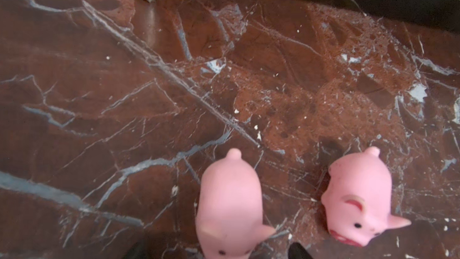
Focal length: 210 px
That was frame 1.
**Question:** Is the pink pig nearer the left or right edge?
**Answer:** right

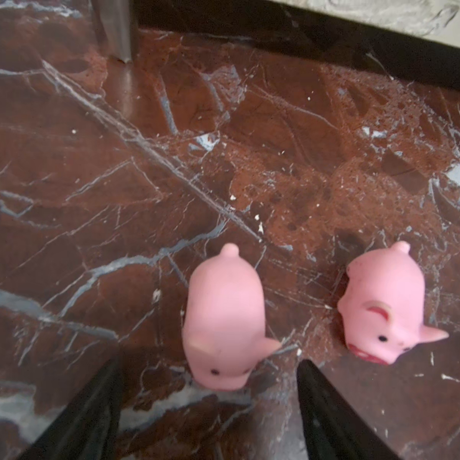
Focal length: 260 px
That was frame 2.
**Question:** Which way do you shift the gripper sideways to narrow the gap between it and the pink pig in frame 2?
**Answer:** right

